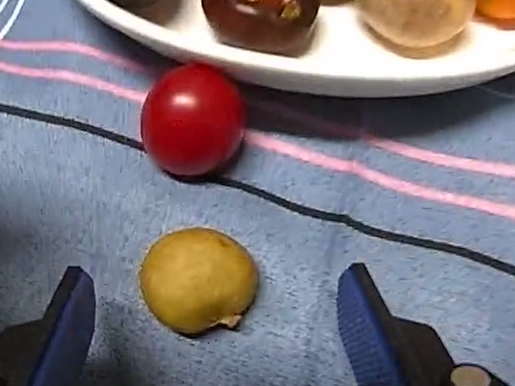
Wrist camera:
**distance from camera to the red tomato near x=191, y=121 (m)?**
Around 0.149 m

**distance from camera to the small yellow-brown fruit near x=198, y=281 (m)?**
Around 0.124 m

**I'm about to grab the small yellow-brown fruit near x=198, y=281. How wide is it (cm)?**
Around 2.9 cm

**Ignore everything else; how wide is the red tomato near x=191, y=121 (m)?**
Around 0.031 m

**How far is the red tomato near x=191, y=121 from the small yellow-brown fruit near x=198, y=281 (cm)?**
Around 4.6 cm

